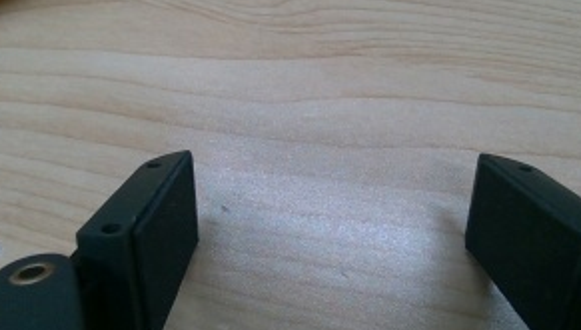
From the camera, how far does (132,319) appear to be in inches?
2.49

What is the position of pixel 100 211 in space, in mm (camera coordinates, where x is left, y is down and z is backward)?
(29, 7, -67)

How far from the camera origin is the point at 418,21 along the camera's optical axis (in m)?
0.141

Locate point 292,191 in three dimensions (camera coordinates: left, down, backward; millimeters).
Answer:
(-1, 7, -111)

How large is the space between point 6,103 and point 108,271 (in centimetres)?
9.0

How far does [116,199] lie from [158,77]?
0.221ft

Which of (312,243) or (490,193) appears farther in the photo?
(312,243)

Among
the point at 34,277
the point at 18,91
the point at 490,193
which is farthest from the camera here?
the point at 18,91

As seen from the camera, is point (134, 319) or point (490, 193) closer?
point (134, 319)

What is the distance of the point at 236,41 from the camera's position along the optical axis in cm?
13.7

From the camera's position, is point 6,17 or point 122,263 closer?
point 122,263

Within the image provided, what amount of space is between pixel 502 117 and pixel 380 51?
41 millimetres

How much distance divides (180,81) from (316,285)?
7.1 centimetres

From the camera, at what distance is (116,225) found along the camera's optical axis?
0.063 meters

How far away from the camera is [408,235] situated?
0.105 m

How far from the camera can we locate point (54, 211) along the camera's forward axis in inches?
4.30

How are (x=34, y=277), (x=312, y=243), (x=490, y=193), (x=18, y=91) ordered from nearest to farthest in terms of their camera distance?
(x=34, y=277), (x=490, y=193), (x=312, y=243), (x=18, y=91)

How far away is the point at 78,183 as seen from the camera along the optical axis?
11.3 centimetres

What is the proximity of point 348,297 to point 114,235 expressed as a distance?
57 mm

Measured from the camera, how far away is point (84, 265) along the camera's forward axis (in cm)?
6.2

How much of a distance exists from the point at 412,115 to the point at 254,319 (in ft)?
0.229

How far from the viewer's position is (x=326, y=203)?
0.359ft

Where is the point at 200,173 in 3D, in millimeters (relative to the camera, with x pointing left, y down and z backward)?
(23, 2, -114)
